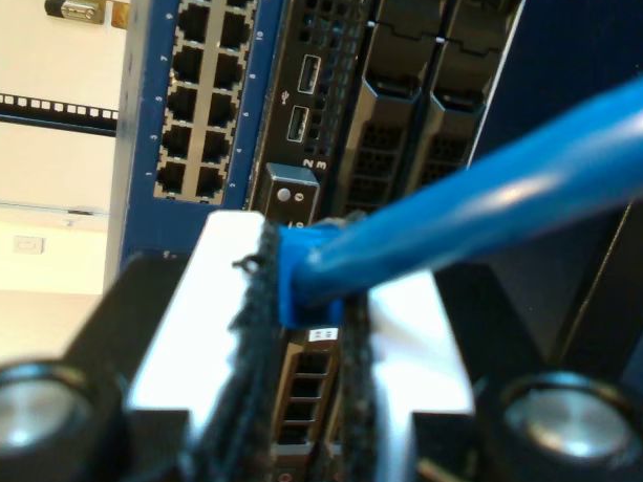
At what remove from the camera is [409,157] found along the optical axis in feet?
0.824

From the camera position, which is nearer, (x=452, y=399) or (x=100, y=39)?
(x=452, y=399)

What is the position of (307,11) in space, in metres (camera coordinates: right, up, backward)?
(-0.005, 0.079, -0.219)

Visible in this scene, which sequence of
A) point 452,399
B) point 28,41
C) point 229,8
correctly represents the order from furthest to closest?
point 28,41
point 229,8
point 452,399

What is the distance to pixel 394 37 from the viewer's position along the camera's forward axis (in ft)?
0.753

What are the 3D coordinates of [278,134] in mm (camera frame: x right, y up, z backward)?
(-16, 39, -236)

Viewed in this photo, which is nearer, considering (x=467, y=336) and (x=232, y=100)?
(x=467, y=336)

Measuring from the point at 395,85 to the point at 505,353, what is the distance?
179 millimetres

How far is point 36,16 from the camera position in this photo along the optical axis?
2.444 m

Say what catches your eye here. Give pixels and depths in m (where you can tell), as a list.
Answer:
- blue network switch [199, 90]: 0.229 m
- blue cable [510, 187]

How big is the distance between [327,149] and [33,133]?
2.866m

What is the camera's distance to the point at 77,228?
2982 mm

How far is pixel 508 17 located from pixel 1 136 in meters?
2.922

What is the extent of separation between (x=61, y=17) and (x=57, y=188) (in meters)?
0.767

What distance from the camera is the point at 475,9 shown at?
9.10 inches

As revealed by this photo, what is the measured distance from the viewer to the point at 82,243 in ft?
9.859

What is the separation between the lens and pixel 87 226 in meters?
2.982

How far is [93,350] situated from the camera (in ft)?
0.236
